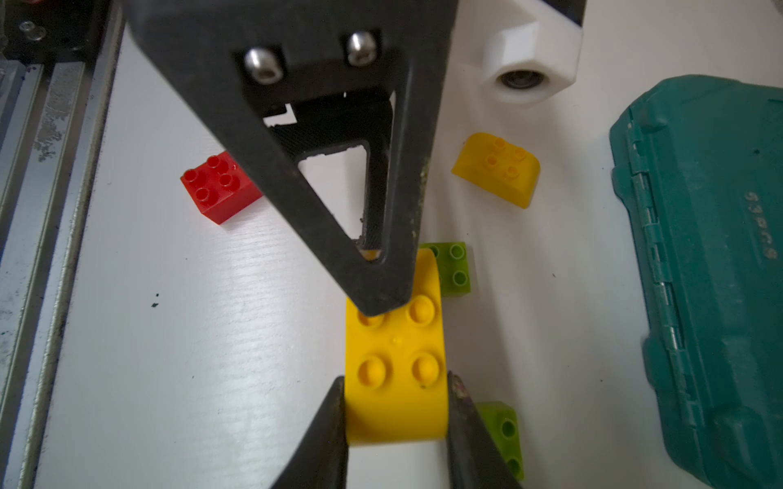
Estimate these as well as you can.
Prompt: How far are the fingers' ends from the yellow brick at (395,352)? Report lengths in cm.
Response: 1.9

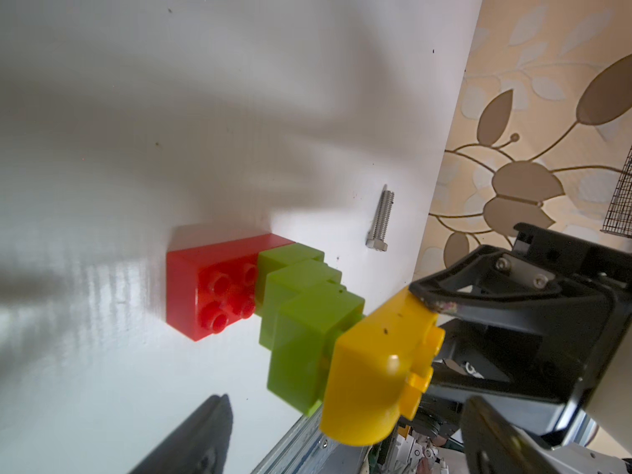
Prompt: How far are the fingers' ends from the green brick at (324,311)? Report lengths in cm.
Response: 3.2

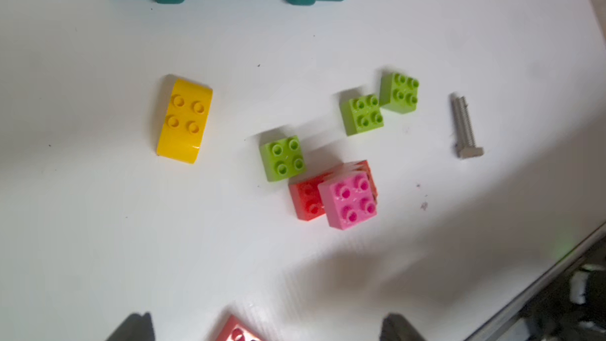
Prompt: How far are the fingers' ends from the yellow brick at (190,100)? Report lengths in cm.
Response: 20.0

